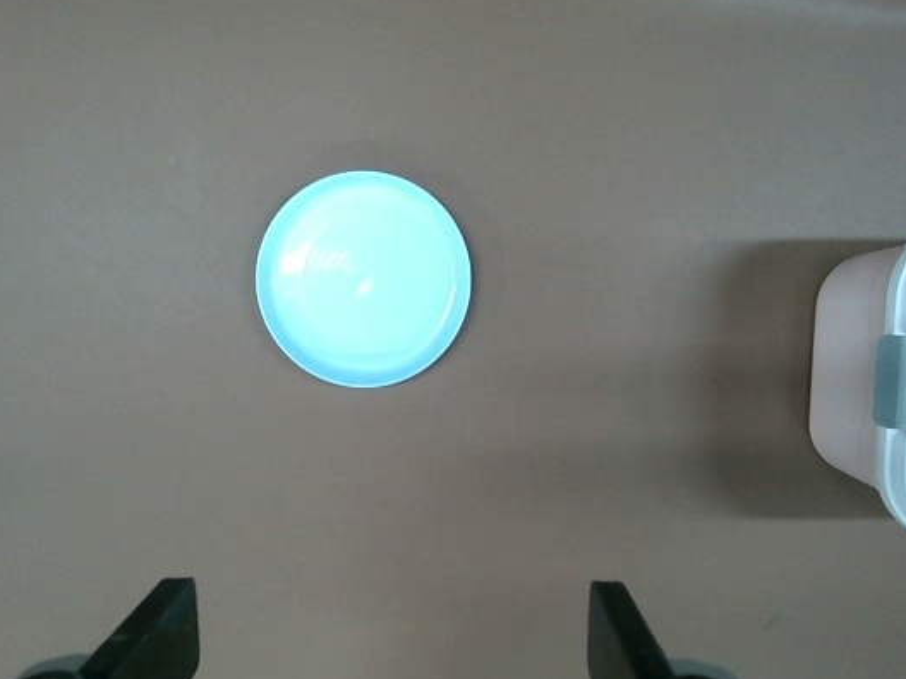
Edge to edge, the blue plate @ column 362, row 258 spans 18.5cm.
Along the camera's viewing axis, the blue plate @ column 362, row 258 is 58.1cm out.
